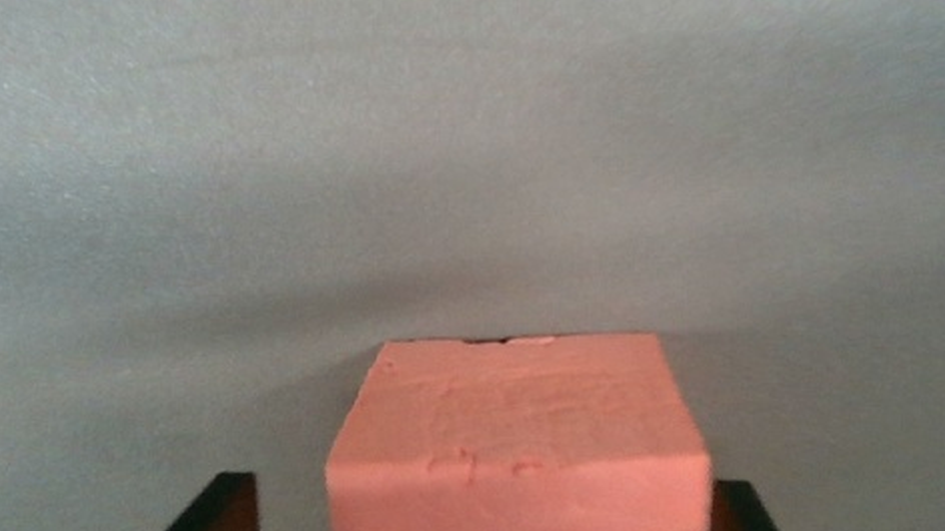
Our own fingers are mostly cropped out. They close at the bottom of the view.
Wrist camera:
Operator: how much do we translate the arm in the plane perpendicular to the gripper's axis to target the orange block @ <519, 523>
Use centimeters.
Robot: Right by 0.8 cm, up by 2.2 cm
